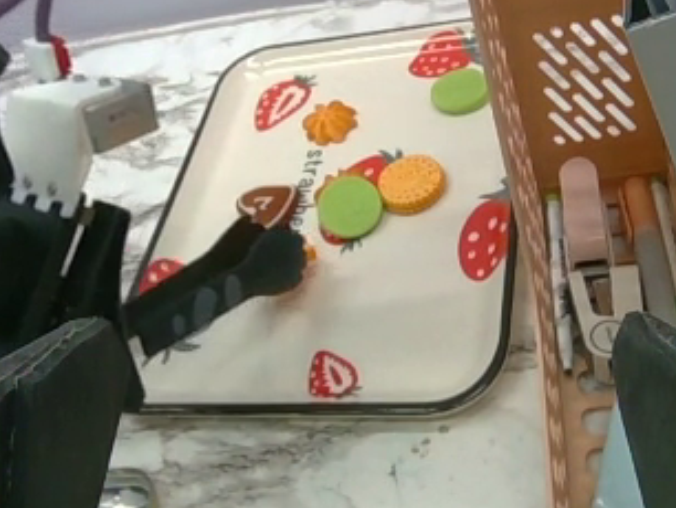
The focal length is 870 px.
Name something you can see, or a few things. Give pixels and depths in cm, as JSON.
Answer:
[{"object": "white strawberry tray", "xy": [409, 327], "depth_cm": 52.7}, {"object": "small orange cookie", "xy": [317, 252], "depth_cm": 59.3}]

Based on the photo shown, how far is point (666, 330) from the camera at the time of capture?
0.127 meters

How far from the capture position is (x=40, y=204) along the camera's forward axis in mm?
402

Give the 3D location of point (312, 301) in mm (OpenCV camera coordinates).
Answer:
(-16, 30, 567)

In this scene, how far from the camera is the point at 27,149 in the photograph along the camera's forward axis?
1.324 feet

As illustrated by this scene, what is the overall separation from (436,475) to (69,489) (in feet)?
1.170

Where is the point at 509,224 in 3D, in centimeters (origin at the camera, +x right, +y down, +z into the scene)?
(10.9, -1.9, 54.4)

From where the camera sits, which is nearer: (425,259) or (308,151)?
(425,259)

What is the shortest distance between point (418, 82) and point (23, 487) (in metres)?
0.594

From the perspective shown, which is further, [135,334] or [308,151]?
[308,151]

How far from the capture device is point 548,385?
42.3 centimetres

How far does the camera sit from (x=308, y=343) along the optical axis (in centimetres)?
54.6

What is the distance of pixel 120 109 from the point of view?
1.338 feet

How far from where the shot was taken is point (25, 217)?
0.395 m

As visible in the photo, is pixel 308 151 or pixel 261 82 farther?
pixel 261 82

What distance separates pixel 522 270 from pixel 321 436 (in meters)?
0.155

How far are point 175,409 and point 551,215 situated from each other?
0.256 m

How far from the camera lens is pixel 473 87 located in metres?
0.643
